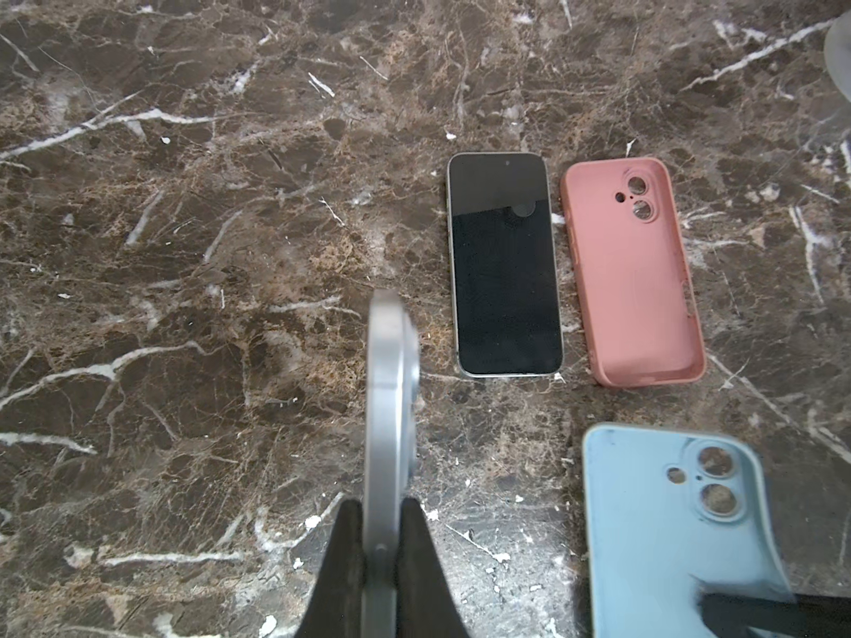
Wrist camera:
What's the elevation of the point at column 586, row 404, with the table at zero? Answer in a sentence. The point at column 586, row 404 is 0 mm above the table.
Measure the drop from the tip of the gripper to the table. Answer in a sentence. The fingertips are 135 mm off the table.
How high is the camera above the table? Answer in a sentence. The camera is 237 mm above the table.
